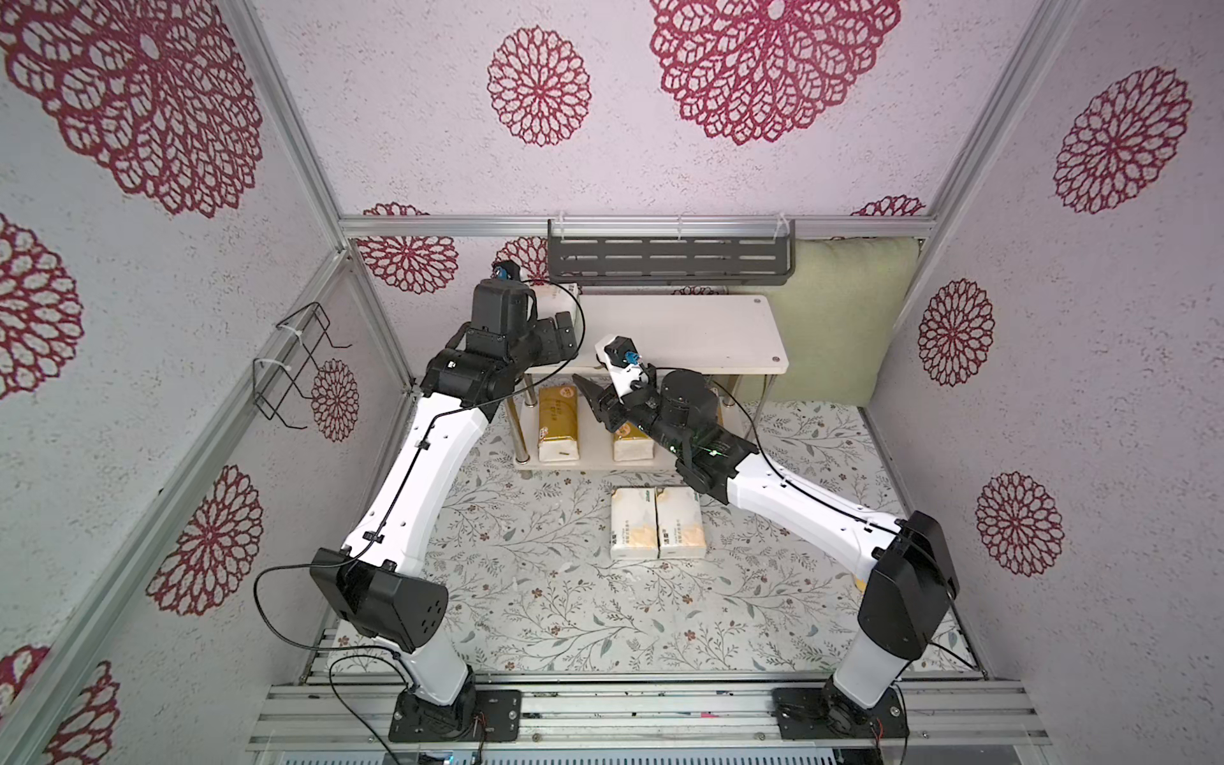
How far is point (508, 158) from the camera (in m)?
0.87
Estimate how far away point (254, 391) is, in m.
0.70
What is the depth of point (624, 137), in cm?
84.9
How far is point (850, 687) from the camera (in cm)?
63.3
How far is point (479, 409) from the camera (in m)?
0.51
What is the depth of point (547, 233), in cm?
91.5
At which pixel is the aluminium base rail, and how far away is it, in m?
(339, 718), 0.755 m
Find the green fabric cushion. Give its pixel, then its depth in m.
(832, 320), 1.001 m
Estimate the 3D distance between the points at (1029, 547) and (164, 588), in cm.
126.0
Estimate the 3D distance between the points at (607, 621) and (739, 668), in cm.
23.6
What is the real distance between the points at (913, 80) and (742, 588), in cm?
92.2
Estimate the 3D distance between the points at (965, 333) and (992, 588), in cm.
47.1
